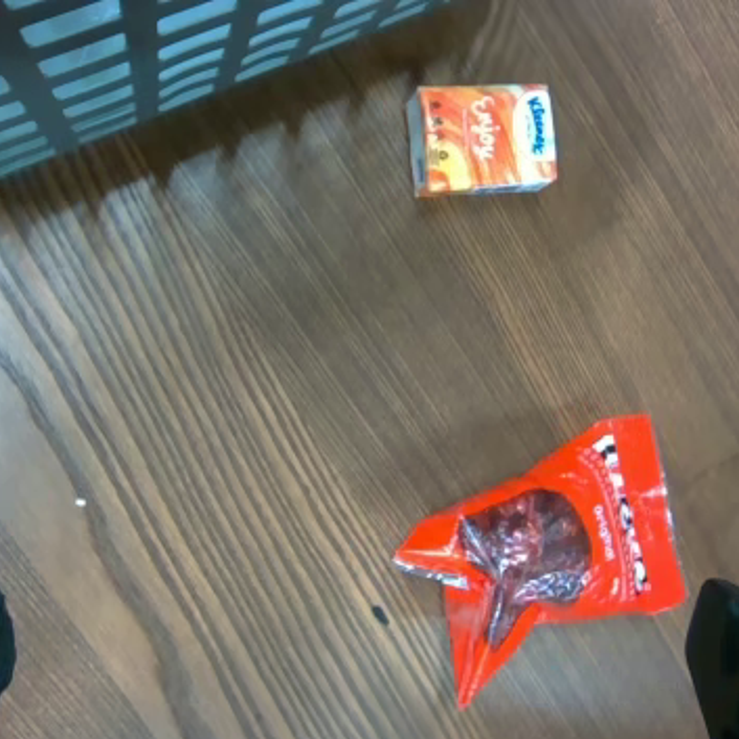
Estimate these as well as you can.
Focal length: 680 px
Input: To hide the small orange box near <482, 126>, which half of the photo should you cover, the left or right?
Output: Right.
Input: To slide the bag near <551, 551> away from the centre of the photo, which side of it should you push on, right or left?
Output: Left.
